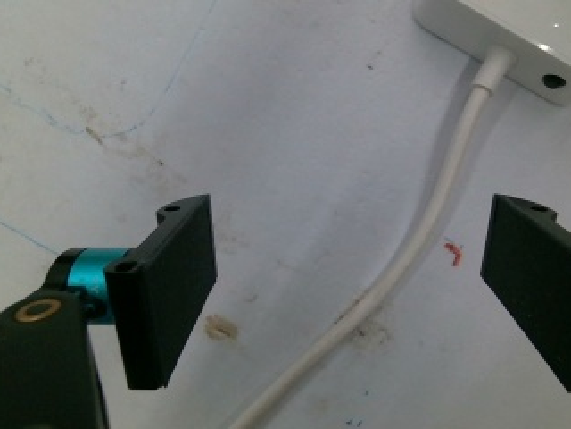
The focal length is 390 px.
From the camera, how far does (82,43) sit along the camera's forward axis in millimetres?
183

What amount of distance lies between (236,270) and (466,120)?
121 mm

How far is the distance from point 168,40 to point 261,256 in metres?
0.107

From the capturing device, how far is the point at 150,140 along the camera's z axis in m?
0.181

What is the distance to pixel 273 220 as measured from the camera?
0.583 ft

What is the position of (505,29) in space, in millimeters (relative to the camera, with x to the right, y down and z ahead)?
(84, -71, 141)

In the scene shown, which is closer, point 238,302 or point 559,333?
point 559,333

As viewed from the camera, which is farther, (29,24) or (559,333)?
(29,24)

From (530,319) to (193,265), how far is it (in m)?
0.081

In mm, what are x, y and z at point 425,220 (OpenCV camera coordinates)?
(63, 3, 168)

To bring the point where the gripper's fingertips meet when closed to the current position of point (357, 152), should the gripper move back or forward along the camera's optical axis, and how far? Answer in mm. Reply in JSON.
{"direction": "forward", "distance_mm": 62}

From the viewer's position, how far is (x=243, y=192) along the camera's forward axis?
0.585 ft

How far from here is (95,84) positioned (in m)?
0.183

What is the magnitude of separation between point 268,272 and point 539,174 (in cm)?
13.3

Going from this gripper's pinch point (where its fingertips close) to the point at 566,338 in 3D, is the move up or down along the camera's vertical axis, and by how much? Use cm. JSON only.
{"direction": "down", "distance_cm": 1.8}

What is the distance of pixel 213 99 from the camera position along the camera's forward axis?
0.587 ft

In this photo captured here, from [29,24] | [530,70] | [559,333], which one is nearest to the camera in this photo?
[559,333]

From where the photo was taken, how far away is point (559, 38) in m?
0.140

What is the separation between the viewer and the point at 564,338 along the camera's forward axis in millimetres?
74

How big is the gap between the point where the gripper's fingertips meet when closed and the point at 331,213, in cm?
6.4

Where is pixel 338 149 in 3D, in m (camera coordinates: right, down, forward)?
(0.024, -0.030, 0.175)

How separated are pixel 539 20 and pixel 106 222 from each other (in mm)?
200

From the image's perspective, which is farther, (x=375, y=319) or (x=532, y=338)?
(x=375, y=319)

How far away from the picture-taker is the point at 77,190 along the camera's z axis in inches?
7.24

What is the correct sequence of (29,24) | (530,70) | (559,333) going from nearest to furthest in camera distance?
1. (559,333)
2. (530,70)
3. (29,24)

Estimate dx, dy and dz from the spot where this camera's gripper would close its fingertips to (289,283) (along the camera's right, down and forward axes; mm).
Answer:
(-16, 24, 65)

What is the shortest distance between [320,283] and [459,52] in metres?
0.123
